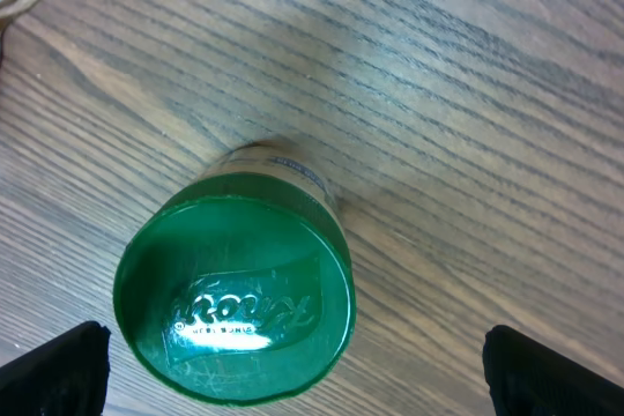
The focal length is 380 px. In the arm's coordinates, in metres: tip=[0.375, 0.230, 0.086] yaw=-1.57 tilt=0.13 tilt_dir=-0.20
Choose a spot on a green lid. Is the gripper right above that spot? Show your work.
Green lid: at (235, 292)
Going straight down, the gripper lands at: (304, 332)
Offset right in the picture: about -0.018 m
Offset up in the picture: about 0.011 m
Picture right, in the arm's axes = (cos(yaw), sin(yaw)) = (cos(-1.57), sin(-1.57)) = (0.001, -1.000)
Picture up, in the arm's axes = (-sin(yaw), cos(yaw)) = (1.000, 0.001)
Move = offset right * picture right + offset up * picture up = -0.018 * (0.001, -1.000) + 0.011 * (1.000, 0.001) = (0.011, 0.018) m
Goal = tip + move = (0.375, 0.230) + (0.011, 0.018) = (0.386, 0.248) m
Distance to move = sqrt(0.011^2 + 0.018^2) = 0.021 m
Lined up (within 0.02 m)? 0.021 >= 0.02, so no
